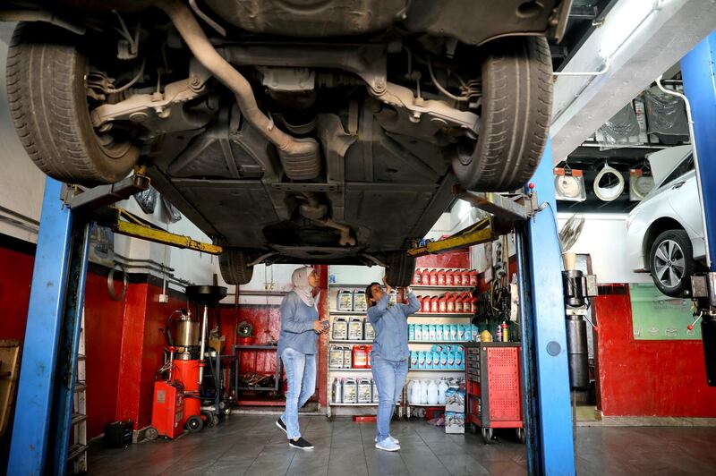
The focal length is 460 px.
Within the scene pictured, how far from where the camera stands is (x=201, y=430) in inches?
193

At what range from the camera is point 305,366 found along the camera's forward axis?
160 inches

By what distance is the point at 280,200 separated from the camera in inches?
102

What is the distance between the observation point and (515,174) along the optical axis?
1668 mm

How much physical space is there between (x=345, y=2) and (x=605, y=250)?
582cm

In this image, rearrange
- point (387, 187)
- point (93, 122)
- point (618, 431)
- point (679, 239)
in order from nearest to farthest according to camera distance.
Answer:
point (93, 122), point (387, 187), point (679, 239), point (618, 431)

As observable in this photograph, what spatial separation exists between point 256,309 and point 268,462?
361 centimetres

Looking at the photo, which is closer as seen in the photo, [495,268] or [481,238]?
[481,238]

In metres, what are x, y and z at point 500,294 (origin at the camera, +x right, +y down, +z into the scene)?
(1.66, 0.66, 5.39)

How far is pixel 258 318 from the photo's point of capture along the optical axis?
7035 millimetres

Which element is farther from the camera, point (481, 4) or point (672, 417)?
point (672, 417)

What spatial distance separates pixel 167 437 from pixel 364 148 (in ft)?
12.7

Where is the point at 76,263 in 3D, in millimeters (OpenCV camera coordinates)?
(-1545, 140, 2541)

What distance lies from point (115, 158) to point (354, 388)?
477 cm

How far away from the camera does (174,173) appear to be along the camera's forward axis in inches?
89.9

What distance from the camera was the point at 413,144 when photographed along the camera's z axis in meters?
2.05

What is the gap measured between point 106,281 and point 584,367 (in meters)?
3.99

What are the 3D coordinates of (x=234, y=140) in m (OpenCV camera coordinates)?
(-0.52, -0.41, 1.96)

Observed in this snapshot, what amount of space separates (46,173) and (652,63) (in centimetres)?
319

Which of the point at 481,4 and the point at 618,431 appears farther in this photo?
the point at 618,431

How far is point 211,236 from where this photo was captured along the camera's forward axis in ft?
11.4

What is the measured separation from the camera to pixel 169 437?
448 centimetres

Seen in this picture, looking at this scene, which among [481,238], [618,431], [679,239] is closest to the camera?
[481,238]
